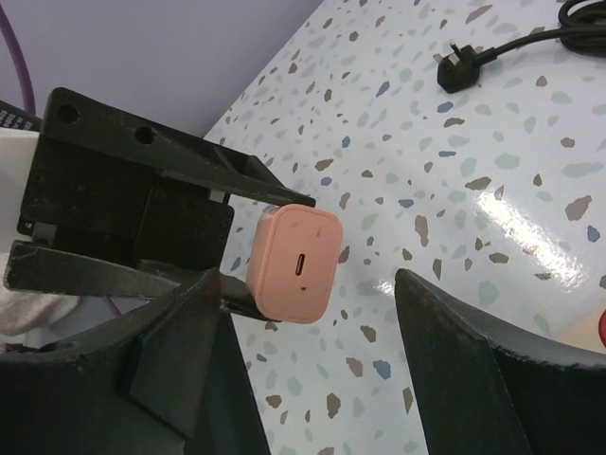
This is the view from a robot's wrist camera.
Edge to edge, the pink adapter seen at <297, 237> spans 3.4 centimetres.
